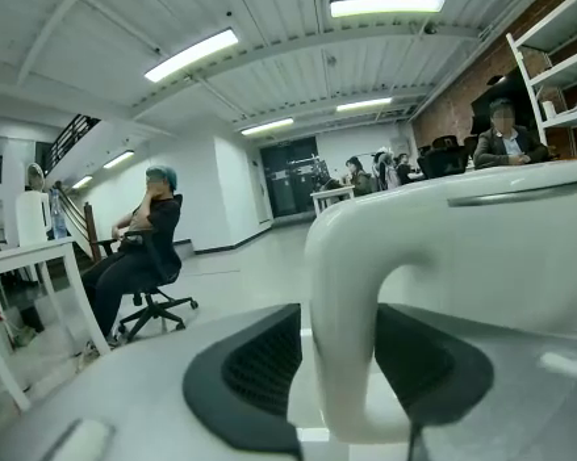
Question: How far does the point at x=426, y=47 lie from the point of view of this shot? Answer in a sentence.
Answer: The point at x=426, y=47 is at a depth of 1.84 m.

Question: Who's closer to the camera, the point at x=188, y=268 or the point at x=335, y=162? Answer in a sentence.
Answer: From the camera's viewpoint, the closer of the point at x=188, y=268 and the point at x=335, y=162 is the point at x=188, y=268.

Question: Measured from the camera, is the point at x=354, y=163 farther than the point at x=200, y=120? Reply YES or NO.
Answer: NO

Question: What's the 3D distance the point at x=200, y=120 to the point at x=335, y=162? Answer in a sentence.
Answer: The 3D distance between the point at x=200, y=120 and the point at x=335, y=162 comes to 3.06 m.

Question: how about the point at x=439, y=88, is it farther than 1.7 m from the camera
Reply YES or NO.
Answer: YES

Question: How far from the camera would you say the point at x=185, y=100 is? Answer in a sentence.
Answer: In camera coordinates, the point at x=185, y=100 has a depth of 3.05 m.

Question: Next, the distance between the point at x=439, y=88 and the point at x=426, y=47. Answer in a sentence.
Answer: The distance separating the point at x=439, y=88 and the point at x=426, y=47 is roughly 1.07 m.

